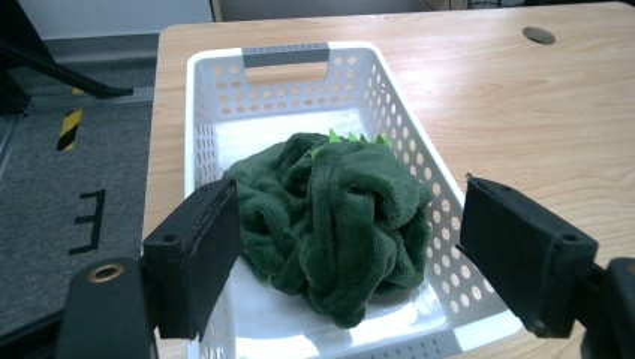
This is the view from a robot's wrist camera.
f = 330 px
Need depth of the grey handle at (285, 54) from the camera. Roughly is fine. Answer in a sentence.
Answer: Looking through the camera, the grey handle at (285, 54) is about 29 centimeters away.
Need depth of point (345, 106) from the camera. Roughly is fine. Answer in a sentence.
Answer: Looking through the camera, point (345, 106) is about 35 centimeters away.
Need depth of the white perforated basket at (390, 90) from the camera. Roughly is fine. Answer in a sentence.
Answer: Looking through the camera, the white perforated basket at (390, 90) is about 28 centimeters away.
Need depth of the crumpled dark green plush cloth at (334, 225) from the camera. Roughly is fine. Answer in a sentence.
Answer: Looking through the camera, the crumpled dark green plush cloth at (334, 225) is about 18 centimeters away.
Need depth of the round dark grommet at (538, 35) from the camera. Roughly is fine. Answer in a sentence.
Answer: Looking through the camera, the round dark grommet at (538, 35) is about 49 centimeters away.
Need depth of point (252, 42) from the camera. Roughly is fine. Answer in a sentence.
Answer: Looking through the camera, point (252, 42) is about 42 centimeters away.
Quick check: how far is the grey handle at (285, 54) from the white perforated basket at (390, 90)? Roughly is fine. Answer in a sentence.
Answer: The white perforated basket at (390, 90) lies at a distance from the grey handle at (285, 54) of about 10 centimeters.
